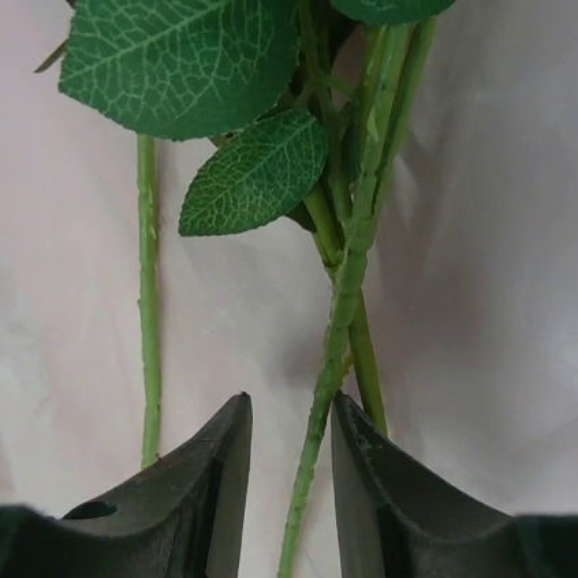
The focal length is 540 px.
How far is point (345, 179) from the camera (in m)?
0.110
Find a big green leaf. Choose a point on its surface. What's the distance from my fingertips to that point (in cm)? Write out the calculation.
Where the fingertips would meet: at (291, 405), depth ≈ 14.9 cm
Big green leaf: at (175, 69), depth ≈ 8.3 cm
Forward = object depth - fingertip depth = 8.3 - 14.9 = -6.6 cm
Right of the fingertips ≈ -1.6 cm
Down from the fingertips ≈ -6.1 cm
Distance = √(forward² + right² + down²) = √((-6.6)² + (-1.6)² + (-6.1)²) = 9.1 cm
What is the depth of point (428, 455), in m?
0.148
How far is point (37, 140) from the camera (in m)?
0.168
